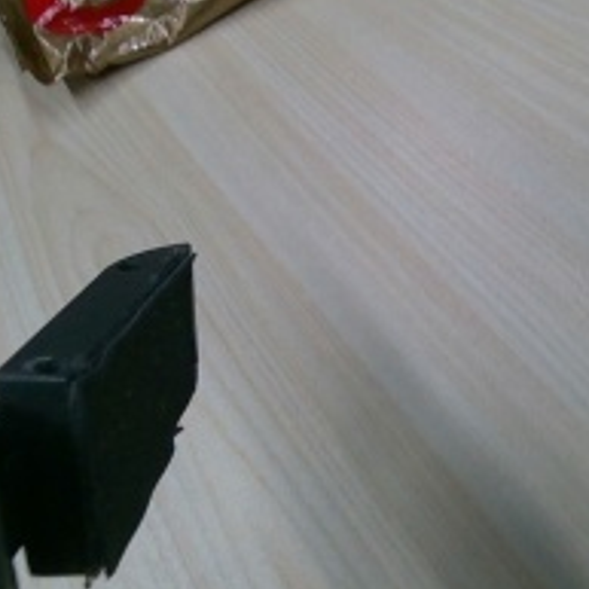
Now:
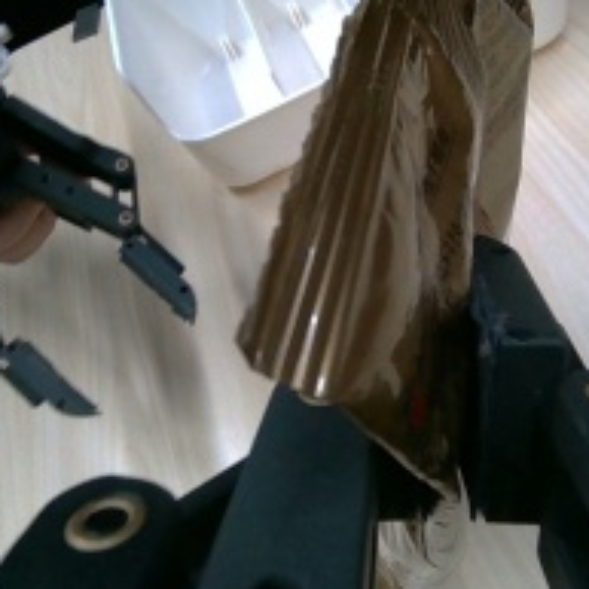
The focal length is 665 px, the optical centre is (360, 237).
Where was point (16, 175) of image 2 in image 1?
out of view
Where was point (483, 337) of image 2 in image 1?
on the gripper
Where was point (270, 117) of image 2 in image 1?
out of view
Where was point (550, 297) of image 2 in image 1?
out of view
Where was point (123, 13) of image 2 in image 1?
out of view
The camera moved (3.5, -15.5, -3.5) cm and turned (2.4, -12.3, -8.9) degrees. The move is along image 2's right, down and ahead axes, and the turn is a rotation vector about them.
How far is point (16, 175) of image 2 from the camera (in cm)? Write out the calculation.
Match in image 1: out of view, so can't triangulate
Depth by eye ≈ 25.3 cm
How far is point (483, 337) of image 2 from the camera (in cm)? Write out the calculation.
Match in image 1: it moves with the camera, so can't triangulate
Depth by eye ≈ 7.8 cm
